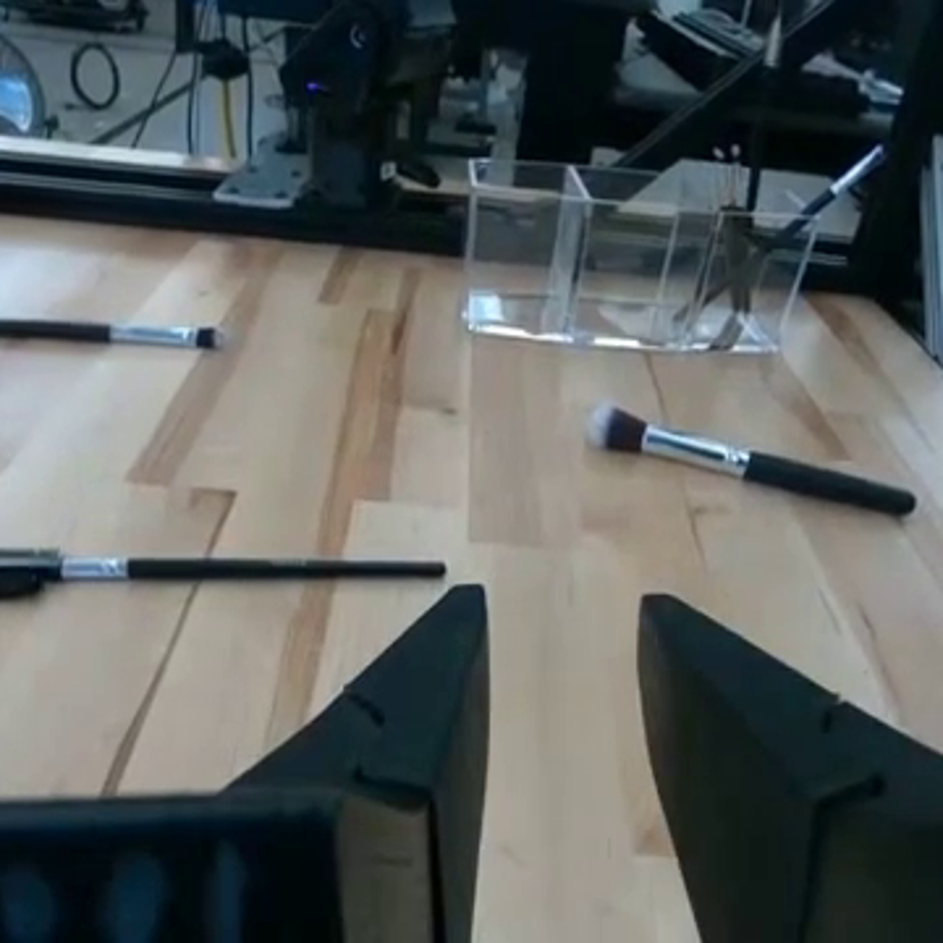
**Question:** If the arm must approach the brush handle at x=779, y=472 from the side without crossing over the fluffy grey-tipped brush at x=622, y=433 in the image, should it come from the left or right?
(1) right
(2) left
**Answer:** 1

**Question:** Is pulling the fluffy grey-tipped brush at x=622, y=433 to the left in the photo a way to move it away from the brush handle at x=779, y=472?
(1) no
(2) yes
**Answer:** 2

